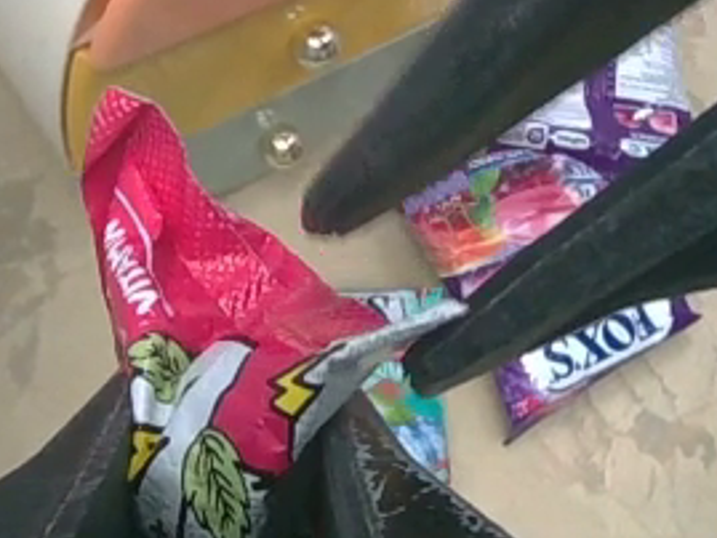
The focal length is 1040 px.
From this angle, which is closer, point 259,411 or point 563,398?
point 259,411

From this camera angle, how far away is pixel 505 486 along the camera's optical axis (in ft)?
1.74

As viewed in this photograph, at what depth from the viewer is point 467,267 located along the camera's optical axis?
1.789ft

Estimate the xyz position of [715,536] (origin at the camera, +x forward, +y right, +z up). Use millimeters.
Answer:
(546, 181, -136)

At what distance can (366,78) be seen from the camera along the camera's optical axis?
54.8cm

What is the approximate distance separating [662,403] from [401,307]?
6.24 inches

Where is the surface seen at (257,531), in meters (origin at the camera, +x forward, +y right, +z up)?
(0.113, -0.011, -0.028)

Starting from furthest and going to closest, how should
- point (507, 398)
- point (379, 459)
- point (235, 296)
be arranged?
1. point (507, 398)
2. point (235, 296)
3. point (379, 459)

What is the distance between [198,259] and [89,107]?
287 millimetres

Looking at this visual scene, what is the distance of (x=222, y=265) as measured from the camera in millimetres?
136

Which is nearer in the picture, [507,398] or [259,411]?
[259,411]

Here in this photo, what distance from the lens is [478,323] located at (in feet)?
0.38

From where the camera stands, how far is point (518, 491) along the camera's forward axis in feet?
1.74

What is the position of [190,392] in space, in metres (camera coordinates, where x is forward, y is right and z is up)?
(0.121, -0.020, -0.014)

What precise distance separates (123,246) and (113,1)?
241mm

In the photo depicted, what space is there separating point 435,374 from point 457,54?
36mm

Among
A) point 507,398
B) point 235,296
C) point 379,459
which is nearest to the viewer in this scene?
point 379,459

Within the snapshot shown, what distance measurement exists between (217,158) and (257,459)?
40.6cm

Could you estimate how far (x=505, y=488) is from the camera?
52.9cm

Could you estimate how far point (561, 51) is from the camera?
0.12m

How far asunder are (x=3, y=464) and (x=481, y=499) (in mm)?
231

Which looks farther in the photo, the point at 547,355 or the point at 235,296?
the point at 547,355

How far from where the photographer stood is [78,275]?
526mm
